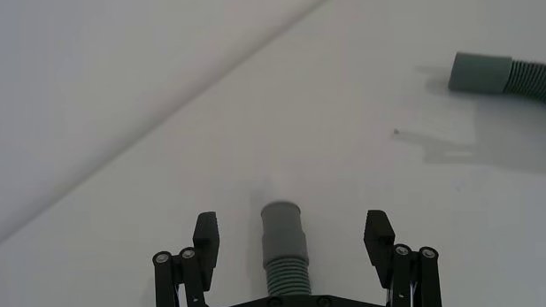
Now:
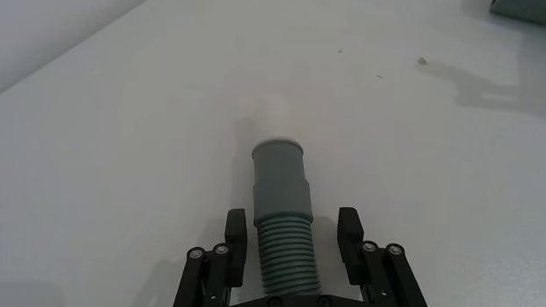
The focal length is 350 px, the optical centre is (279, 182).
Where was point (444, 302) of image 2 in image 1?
out of view
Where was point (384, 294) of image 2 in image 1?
on the gripper
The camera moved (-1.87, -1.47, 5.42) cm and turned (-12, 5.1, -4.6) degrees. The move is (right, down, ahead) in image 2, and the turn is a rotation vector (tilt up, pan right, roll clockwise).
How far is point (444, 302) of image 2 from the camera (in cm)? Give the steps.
In image 1: out of view, so can't triangulate
Depth ≈ 15.9 cm
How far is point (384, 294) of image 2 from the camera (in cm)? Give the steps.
In image 1: it moves with the camera, so can't triangulate
Depth ≈ 12.5 cm
